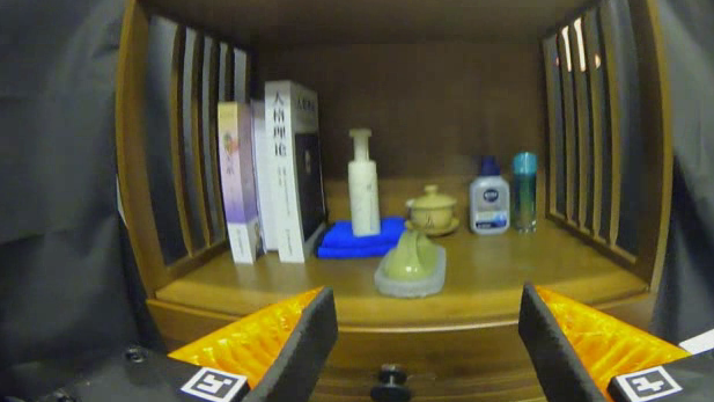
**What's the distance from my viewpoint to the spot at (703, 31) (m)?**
0.63 m

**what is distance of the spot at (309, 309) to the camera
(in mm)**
138 mm

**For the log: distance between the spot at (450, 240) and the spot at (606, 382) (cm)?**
49 cm

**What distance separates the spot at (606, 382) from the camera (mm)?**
72 mm

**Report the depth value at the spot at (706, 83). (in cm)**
66 cm

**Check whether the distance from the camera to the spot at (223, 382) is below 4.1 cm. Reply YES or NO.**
NO

